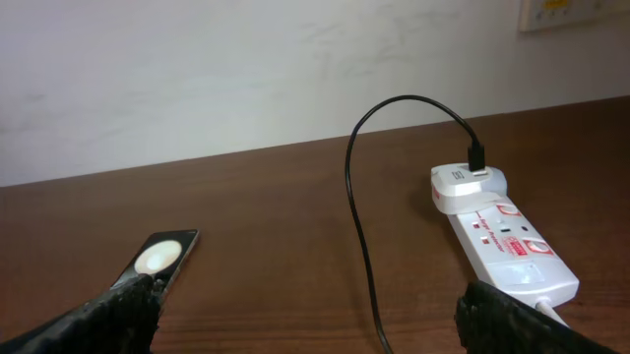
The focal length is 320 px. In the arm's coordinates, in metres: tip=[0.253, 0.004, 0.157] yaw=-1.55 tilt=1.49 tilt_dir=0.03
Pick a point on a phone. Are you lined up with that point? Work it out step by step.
Phone: pixel (160, 256)
Where the gripper would land if it went straight down: below the image
Offset right in the image ≈ -0.215 m
Offset up in the image ≈ 0.223 m
Image right, in the arm's axes = (cos(yaw), sin(yaw)) = (cos(-1.55), sin(-1.55)) = (0.021, -1.000)
Image up, in the arm's axes = (-sin(yaw), cos(yaw)) = (1.000, 0.021)
Move = offset right · image right + offset up · image up = -0.215 · (0.021, -1.000) + 0.223 · (1.000, 0.021) = (0.218, 0.220) m
Goal = tip + move = (0.253, 0.004) + (0.218, 0.220) = (0.471, 0.224) m
Distance to move = √(0.218² + 0.220²) = 0.310 m
Lined up (within 0.02 m)? 0.310 ≥ 0.02, so no
